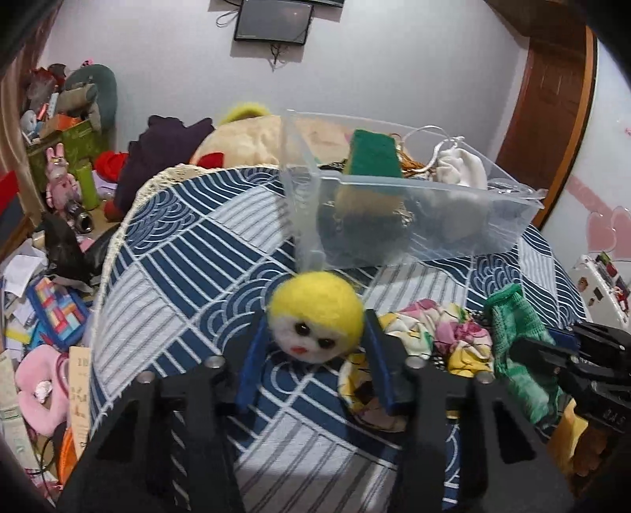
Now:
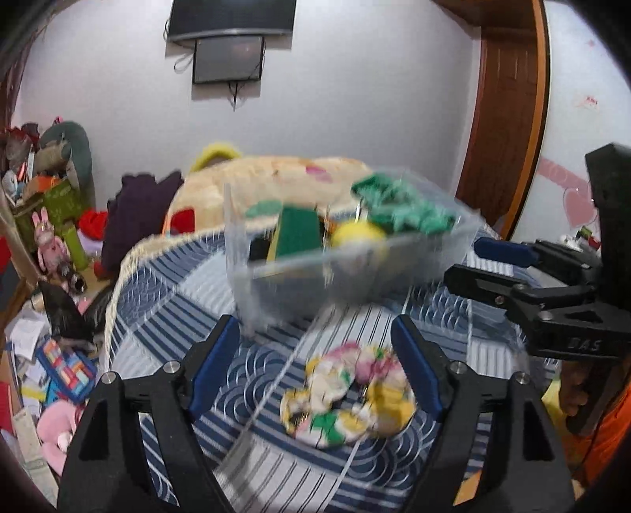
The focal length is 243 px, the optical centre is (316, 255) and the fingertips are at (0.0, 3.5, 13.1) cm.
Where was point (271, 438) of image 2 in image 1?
[324, 418]
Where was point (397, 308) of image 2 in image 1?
[461, 276]
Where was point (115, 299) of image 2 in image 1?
[124, 226]
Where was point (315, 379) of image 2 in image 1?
[395, 335]
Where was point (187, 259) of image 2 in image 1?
[222, 187]
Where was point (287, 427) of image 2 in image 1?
[349, 403]
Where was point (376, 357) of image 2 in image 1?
[459, 319]
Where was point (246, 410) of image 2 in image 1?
[291, 379]
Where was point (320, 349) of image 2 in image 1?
[388, 304]
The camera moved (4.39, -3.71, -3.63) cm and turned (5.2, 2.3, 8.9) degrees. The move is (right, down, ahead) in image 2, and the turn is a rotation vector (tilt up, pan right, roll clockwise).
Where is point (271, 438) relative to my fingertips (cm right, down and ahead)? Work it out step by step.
Same point in image 1: (324, 418)
Lens distortion: too large to triangulate
Estimated depth ≈ 13.1 cm
Right of the camera ≈ -3.1 cm
Down from the camera ≈ 12.6 cm
Offset = (right, down, depth) − fingertips = (-3.1, 12.6, 13.1) − (0.0, 3.5, 13.1) = (-3.1, 9.1, 0.0) cm
Between the fingers? no
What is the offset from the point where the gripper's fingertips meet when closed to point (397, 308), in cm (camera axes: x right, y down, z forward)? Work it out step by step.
Same point in image 1: (461, 276)
Lens distortion: too large to triangulate
Estimated depth ≈ 22.1 cm
Right of the camera ≈ 7.9 cm
Down from the camera ≈ 5.1 cm
Offset = (right, down, depth) − fingertips = (7.9, 5.1, 22.1) − (0.0, 3.5, 13.1) = (7.9, 1.6, 9.0) cm
Between the fingers? no
